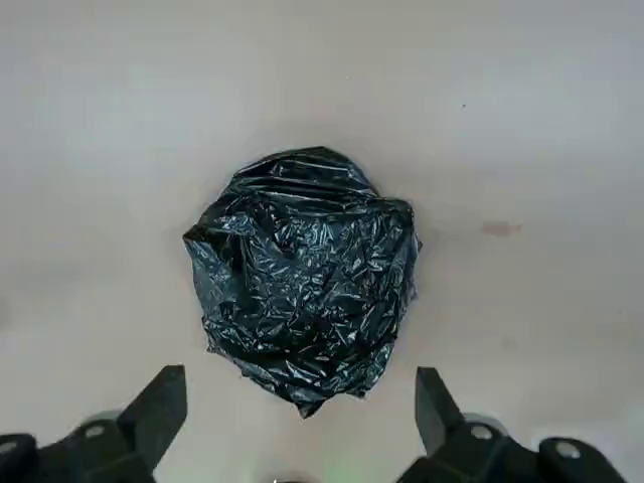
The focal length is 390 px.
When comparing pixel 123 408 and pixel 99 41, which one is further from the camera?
pixel 123 408

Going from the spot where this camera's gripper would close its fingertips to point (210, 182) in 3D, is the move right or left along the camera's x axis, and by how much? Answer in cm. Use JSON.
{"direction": "left", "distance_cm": 15.5}

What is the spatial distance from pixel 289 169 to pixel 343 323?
255mm

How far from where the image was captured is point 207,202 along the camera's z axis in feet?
1.872

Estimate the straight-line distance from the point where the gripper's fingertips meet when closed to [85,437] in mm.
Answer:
79

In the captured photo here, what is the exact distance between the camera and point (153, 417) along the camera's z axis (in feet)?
0.374

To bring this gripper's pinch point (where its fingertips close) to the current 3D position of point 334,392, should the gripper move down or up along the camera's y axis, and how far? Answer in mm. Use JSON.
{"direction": "down", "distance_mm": 168}

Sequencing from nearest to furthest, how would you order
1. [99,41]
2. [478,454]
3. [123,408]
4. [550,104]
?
[478,454] → [99,41] → [550,104] → [123,408]

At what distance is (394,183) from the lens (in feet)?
1.902

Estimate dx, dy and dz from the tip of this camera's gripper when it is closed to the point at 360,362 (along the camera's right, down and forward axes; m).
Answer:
(0.064, 0.124, 0.432)

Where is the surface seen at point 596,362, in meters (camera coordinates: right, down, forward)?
(0.481, 0.204, 0.683)

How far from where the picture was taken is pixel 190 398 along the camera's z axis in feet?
2.142

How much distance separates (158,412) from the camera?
118 mm

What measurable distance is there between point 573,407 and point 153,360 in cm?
74.1

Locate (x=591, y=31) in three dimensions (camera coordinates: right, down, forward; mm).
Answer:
(375, -302, 543)

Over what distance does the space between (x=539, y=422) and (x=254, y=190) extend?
655mm

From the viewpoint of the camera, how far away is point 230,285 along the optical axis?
0.565m

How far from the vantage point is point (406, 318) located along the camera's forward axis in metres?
0.637

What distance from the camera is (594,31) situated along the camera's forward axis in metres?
0.543

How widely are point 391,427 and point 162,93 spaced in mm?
651

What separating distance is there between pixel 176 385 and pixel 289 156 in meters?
0.435

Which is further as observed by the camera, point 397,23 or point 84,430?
point 397,23

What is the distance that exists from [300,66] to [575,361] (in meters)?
0.668

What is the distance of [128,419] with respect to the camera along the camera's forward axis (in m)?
0.108

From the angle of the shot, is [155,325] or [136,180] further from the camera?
[155,325]

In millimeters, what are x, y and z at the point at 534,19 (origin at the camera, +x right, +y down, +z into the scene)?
(291, -314, 534)

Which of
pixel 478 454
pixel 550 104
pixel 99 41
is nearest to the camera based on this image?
pixel 478 454
